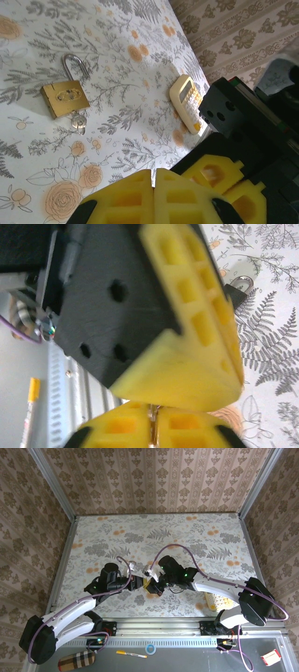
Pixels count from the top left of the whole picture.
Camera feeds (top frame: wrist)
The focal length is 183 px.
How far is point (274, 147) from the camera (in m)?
0.09
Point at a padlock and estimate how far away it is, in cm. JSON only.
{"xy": [64, 97], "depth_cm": 21.4}
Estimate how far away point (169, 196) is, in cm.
7.2
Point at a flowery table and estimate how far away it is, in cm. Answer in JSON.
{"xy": [122, 56], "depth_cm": 34.8}
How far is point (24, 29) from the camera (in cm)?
22.1
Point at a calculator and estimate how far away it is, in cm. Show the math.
Pixel: (186, 103)
Edge pixels: (176, 80), (201, 128)
Span in pixels = sqrt((201 - 176)^2 + (128 - 80)^2) = 54 px
Real span: about 13.2 cm
Distance = focal length * real span / span in pixels = 183 * 13.2 / 54 = 44.7 cm
